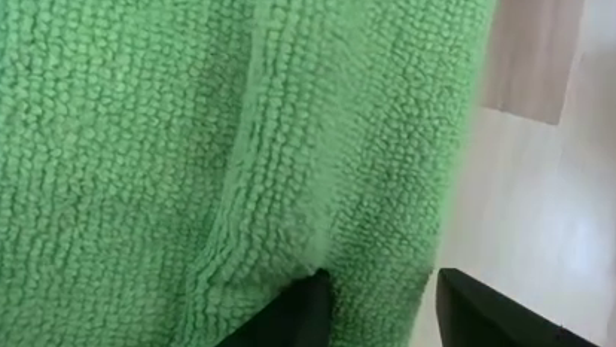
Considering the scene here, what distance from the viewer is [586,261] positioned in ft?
0.401

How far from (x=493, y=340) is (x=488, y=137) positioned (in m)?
0.058

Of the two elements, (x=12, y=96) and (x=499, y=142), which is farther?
(x=499, y=142)

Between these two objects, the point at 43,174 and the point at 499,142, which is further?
the point at 499,142

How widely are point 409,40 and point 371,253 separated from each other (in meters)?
0.047

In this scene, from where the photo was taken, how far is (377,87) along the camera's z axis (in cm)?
10.5

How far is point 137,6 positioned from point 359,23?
0.141 feet

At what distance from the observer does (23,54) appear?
3.43 inches

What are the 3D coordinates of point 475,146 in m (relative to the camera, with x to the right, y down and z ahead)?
(0.041, -0.006, 0.116)

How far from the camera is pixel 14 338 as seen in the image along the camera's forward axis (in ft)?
0.298

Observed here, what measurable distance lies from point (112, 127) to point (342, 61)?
0.046 meters

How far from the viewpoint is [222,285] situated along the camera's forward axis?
97 millimetres

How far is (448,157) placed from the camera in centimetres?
10.9

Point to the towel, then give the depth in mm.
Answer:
(372, 270), 106 mm

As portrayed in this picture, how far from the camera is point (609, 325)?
0.409 feet

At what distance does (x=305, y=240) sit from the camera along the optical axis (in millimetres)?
100

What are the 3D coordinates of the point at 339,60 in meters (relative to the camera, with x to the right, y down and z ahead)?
(0.007, -0.023, 0.099)
